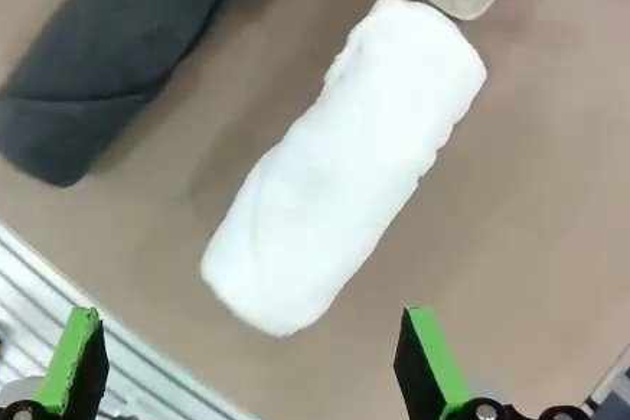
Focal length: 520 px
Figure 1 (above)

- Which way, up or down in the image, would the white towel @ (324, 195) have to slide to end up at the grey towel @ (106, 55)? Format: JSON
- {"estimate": "up"}
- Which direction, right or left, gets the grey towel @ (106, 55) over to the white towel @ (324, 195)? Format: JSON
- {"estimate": "right"}
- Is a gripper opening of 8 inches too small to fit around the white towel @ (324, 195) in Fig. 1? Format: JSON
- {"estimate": false}
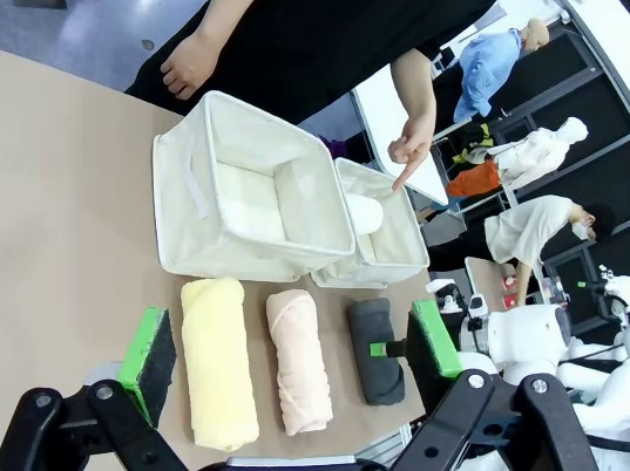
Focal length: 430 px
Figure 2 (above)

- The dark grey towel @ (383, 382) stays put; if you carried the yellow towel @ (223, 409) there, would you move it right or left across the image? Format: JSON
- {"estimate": "right"}
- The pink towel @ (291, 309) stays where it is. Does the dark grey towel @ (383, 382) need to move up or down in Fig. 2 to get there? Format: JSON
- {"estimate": "up"}
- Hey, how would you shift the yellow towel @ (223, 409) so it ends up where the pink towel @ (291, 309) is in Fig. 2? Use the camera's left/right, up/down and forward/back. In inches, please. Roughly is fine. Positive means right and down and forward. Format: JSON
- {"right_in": 3, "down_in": -3, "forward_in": 7}
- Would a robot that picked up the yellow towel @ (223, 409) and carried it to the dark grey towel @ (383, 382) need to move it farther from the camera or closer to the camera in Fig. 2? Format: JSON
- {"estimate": "farther"}
